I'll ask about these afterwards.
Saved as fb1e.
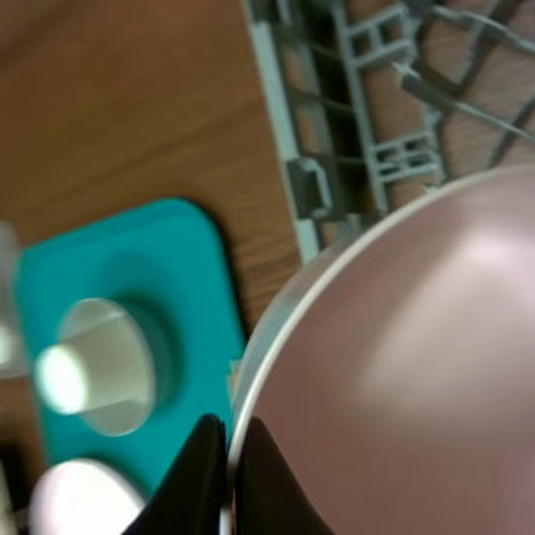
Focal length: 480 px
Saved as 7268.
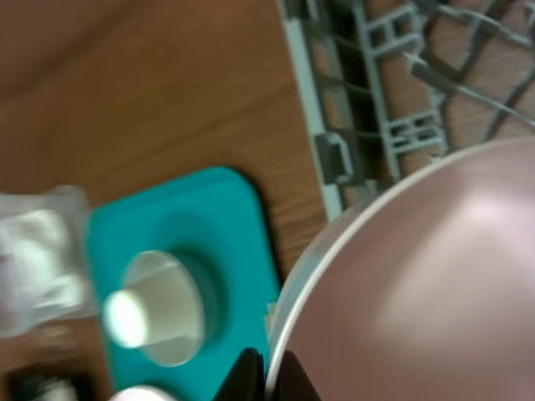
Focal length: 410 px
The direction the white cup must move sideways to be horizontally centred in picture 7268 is right.
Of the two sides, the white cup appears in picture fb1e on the left.
